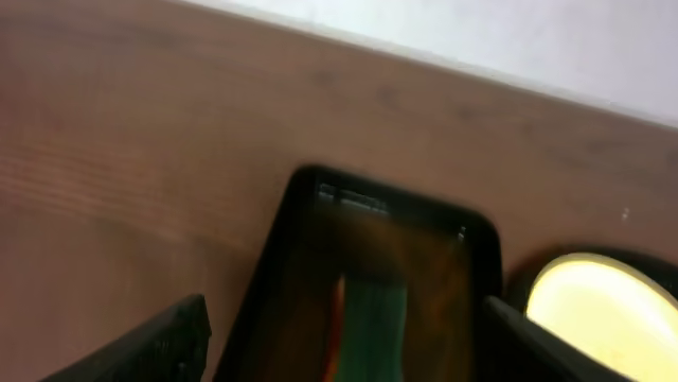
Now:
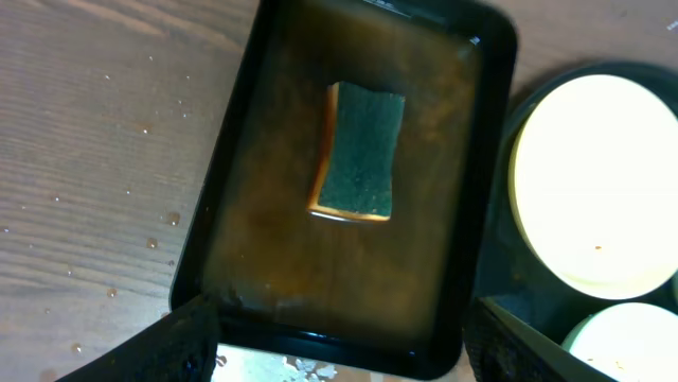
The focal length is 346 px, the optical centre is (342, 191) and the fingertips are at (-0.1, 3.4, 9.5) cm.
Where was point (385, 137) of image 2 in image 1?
[391, 331]
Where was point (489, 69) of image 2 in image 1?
[478, 258]
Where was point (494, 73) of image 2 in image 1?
[482, 262]
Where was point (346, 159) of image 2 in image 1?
[355, 355]
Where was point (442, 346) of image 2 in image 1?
out of view
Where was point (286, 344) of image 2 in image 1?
out of view
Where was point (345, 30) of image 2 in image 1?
[348, 232]
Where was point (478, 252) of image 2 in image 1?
out of view
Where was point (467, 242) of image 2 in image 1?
out of view
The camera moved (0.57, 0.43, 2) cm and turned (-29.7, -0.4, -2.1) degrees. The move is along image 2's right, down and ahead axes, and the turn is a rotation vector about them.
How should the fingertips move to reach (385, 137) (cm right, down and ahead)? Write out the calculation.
Same point in image 1: (391, 331)
Lens distortion: small
Without the rotation = (391, 331) rotated by (29.7, 0.4, 2.1) degrees = (389, 146)
Shift in y = 146 - 137 = 9 px, too small to triangulate
Depth ≈ 23.7 cm
Right of the camera = (x - centre x) · depth / focal length = (385 - 342) · 23.7 / 346 = 2.9 cm
Down from the camera = (y - centre y) · depth / focal length = (137 - 191) · 23.7 / 346 = -3.7 cm
From the fingertips = (right, down, depth) - fingertips = (2.9, -3.7, 23.7) - (-0.1, 3.4, 9.5) = (3.0, -7.1, 14.2) cm
Would closing now pinch that exact spot? no
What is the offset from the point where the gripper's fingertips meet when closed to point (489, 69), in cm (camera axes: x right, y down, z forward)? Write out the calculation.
Same point in image 1: (478, 258)
Lens distortion: small, but there's too little parallax to triangulate reliably
Depth ≈ 27.7 cm
Right of the camera ≈ 11.9 cm
Down from the camera ≈ -9.9 cm
From the fingertips = (right, down, depth) - fingertips = (11.9, -9.9, 27.7) - (-0.1, 3.4, 9.5) = (12.0, -13.3, 18.2) cm
Would closing now pinch that exact spot? no
